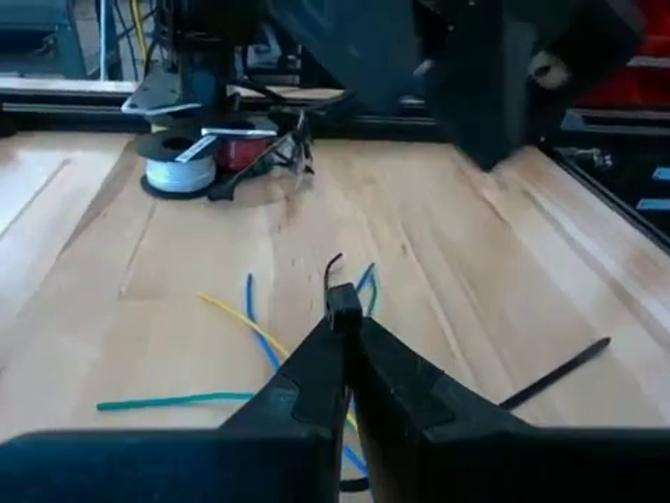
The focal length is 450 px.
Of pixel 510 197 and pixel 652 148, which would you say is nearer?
pixel 510 197

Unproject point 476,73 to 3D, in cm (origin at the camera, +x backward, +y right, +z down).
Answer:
(-15.0, 4.6, -5.8)

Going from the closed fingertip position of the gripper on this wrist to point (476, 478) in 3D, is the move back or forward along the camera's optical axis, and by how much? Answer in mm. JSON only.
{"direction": "back", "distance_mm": 65}

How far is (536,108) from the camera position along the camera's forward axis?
20.3cm

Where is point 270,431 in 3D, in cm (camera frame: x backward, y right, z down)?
(-3.5, -0.5, 1.4)

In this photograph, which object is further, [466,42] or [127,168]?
[127,168]

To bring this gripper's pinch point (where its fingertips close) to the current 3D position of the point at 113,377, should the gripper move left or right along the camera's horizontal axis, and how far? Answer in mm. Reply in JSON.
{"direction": "left", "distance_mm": 111}

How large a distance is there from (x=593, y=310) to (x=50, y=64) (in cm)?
252.1

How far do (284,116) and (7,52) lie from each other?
7.680ft

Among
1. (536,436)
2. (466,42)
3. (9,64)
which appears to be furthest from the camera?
(9,64)

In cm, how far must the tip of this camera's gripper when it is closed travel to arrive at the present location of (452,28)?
12.5

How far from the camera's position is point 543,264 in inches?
13.37

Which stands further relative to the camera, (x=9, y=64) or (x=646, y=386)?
(x=9, y=64)

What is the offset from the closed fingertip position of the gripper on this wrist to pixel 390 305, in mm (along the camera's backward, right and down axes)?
(-173, 31, 13)

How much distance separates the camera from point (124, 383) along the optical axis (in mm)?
211

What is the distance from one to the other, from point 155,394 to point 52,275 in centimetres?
11.9

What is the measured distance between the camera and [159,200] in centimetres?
35.5

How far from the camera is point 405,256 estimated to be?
32.9cm

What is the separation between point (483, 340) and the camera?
0.873 ft

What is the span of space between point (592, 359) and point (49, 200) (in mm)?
390

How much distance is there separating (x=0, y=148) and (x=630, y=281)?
1.775 feet

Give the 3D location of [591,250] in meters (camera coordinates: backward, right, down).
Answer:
(-0.362, 0.198, 0.000)

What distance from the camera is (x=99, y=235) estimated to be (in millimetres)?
308

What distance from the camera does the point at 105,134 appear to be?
45.0 centimetres

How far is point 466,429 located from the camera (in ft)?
0.190

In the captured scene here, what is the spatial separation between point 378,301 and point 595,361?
12.5 centimetres

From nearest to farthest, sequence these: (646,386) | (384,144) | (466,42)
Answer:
(466,42) < (646,386) < (384,144)
